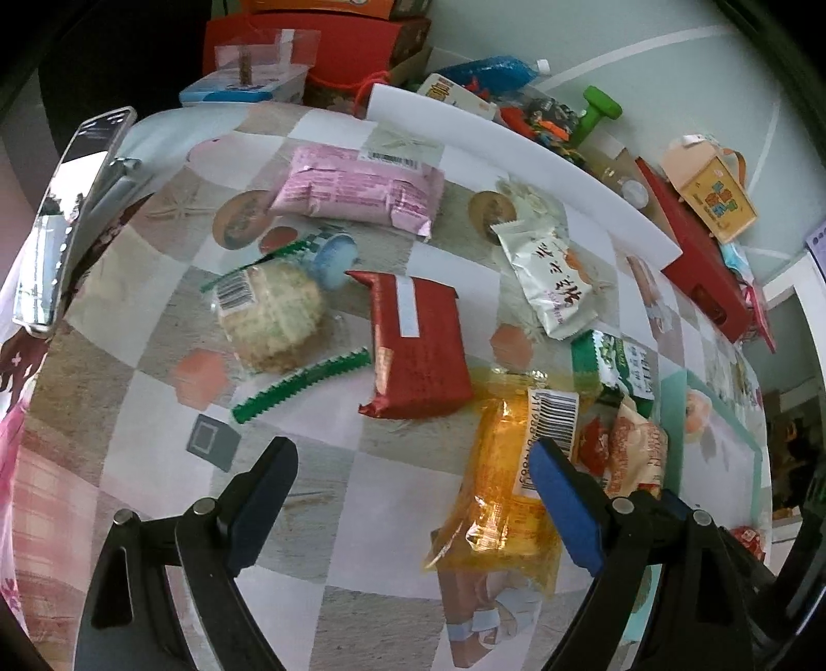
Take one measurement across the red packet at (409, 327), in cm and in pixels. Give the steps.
Physical span ≈ 6.7 cm
Endpoints: (405, 277), (417, 418)
Span in the image = √((417 − 405)² + (418 − 277)²) = 142 px
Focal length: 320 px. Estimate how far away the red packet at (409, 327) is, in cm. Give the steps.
Distance = focal length × physical span ÷ span in the image = 320 × 6.7 ÷ 142 = 15.1 cm
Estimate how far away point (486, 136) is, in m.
0.245
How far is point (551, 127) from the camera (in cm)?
36.0
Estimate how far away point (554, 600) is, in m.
0.134
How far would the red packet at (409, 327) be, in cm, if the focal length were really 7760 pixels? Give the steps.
Distance = focal length × physical span ÷ span in the image = 7760 × 6.7 ÷ 142 = 366.1 cm
